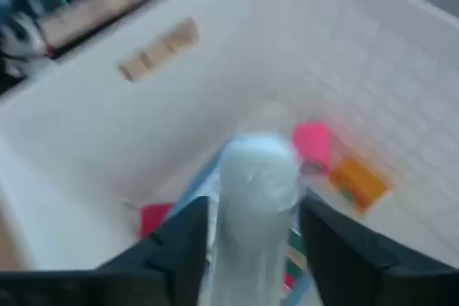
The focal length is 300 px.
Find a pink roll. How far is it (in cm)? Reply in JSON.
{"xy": [311, 146], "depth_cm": 36.9}
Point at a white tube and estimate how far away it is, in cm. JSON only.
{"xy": [248, 213], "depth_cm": 10.5}
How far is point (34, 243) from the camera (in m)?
0.16
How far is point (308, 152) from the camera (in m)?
0.37
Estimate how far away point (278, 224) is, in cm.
10.7
